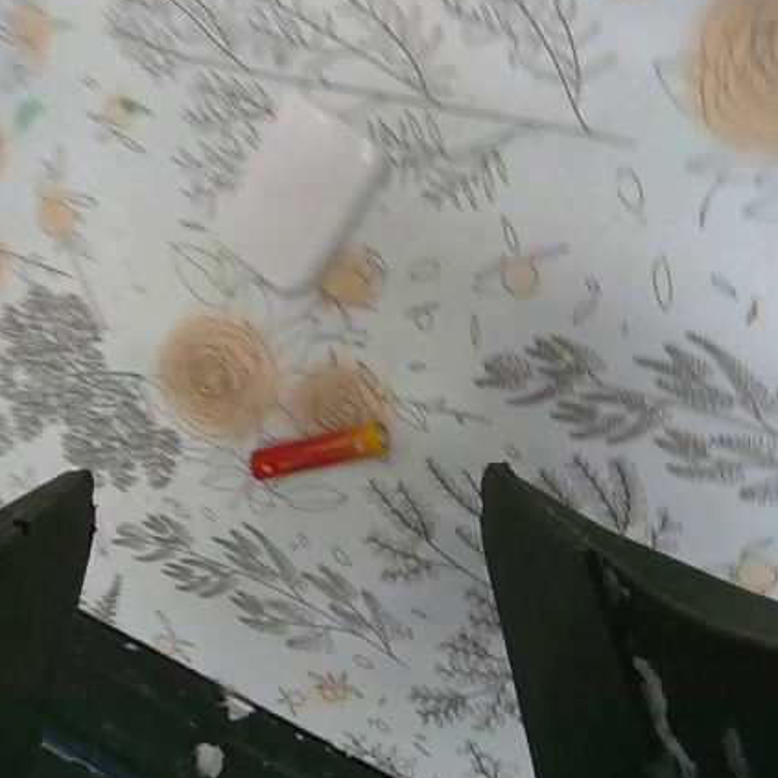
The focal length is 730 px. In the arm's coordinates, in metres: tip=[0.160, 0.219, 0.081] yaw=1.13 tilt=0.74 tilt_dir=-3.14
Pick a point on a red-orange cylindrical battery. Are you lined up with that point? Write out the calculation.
Red-orange cylindrical battery: pixel (356, 443)
Going straight down, the gripper lands at: (380, 412)
Offset right in the image ≈ -0.004 m
Offset up in the image ≈ -0.008 m
Image right, in the arm's axes = (cos(yaw), sin(yaw)) = (cos(1.13), sin(1.13)) = (0.427, 0.904)
Image up, in the arm's axes = (-sin(yaw), cos(yaw)) = (-0.904, 0.427)
Move = offset right · image right + offset up · image up = -0.004 · (0.427, 0.904) + (-0.008) · (-0.904, 0.427) = (0.006, -0.007) m
New position = tip + move = (0.160, 0.219) + (0.006, -0.007) = (0.166, 0.212) m
Distance to move = √(0.006² + (-0.007)²) = 0.009 m
Lined up (within 0.02 m)? 0.009 < 0.02, so yes
